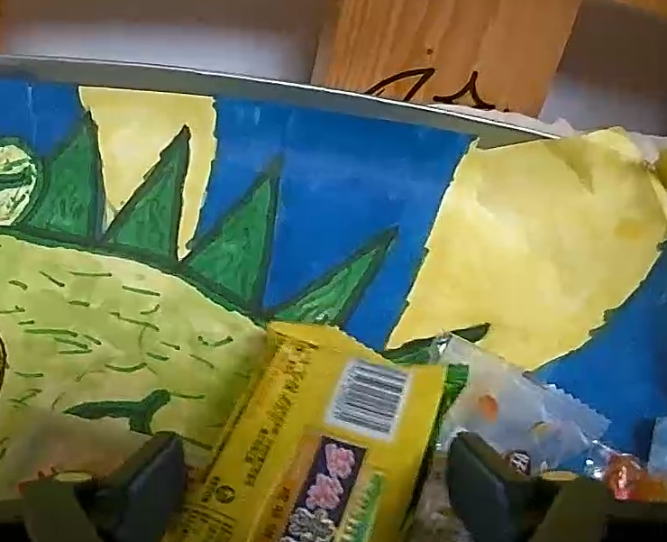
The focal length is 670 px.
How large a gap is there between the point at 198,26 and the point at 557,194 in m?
0.161

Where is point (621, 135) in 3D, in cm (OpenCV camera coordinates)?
(10.9, -5.2, 23.4)

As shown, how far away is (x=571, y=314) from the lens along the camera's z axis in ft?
0.764

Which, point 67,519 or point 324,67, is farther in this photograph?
point 324,67

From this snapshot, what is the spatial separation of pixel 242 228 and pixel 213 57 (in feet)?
0.294

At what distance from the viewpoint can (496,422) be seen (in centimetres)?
17.4

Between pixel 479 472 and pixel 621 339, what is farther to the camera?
pixel 621 339

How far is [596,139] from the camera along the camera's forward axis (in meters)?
0.236

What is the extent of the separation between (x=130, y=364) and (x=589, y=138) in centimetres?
18.2

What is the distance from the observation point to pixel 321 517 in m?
0.141

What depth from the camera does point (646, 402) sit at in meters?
0.203

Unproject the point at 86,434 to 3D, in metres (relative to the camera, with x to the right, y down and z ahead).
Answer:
(-0.068, 0.045, 0.172)

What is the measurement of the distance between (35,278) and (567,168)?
196 mm

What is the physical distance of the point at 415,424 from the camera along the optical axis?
0.161 meters

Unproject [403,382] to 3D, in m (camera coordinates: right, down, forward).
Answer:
(0.018, 0.028, 0.169)

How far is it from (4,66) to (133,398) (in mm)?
139

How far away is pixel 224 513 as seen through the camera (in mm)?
138

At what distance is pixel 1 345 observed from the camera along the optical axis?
19.2cm

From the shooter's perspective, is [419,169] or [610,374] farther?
[419,169]

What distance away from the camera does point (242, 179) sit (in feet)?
0.783

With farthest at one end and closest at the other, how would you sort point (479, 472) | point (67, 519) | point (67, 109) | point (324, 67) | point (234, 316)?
point (324, 67) > point (67, 109) > point (234, 316) > point (479, 472) > point (67, 519)

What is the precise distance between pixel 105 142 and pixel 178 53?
2.32 inches

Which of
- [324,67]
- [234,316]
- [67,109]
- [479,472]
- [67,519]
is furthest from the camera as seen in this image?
[324,67]
